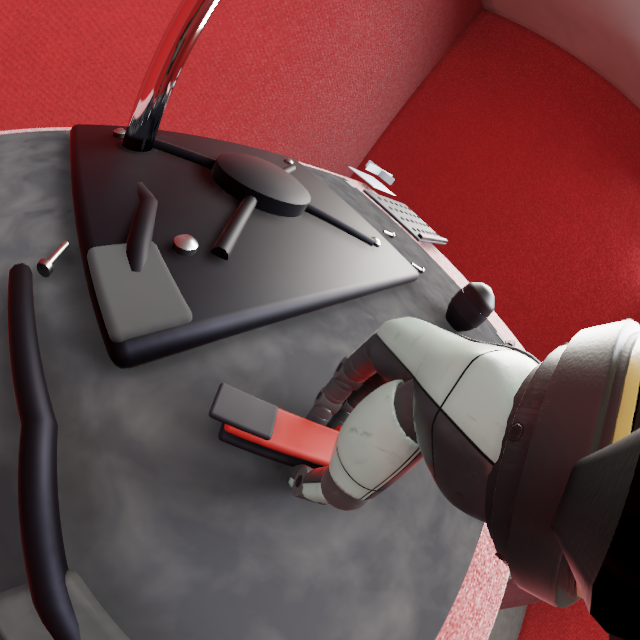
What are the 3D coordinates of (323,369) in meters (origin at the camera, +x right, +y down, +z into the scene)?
(0.003, 0.040, 0.235)

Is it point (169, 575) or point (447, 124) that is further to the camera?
point (447, 124)

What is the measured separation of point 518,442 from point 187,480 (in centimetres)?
14.7

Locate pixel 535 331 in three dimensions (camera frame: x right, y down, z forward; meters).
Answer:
(1.550, 0.083, 1.688)

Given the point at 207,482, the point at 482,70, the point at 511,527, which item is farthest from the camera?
the point at 482,70

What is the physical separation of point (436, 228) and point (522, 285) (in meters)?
0.771

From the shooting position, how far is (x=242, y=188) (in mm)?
296

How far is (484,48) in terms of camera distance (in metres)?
1.287

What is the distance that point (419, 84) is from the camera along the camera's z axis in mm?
1716

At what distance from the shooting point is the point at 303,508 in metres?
0.146

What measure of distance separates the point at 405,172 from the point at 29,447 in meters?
2.443

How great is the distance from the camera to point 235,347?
0.201 meters

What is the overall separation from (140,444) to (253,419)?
0.210 ft

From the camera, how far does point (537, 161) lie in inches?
55.07

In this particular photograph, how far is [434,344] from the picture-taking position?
3.50 inches

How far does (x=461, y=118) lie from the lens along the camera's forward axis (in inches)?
64.23

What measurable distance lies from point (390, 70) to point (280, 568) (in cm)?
237.4

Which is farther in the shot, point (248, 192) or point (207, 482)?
point (248, 192)

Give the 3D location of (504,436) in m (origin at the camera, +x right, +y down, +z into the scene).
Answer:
(0.038, 0.024, 0.048)

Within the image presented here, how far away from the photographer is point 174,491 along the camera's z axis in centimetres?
11.6

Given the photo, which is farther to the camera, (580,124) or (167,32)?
(580,124)

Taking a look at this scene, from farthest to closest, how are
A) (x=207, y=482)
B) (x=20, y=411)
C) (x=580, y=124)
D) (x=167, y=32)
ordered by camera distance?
(x=580, y=124), (x=167, y=32), (x=207, y=482), (x=20, y=411)

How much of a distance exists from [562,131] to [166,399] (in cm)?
247.0
